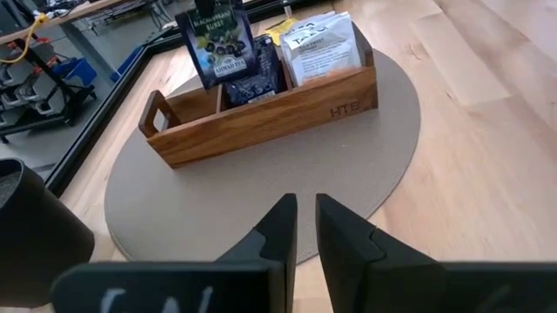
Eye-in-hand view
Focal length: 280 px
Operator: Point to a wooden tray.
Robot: (260,113)
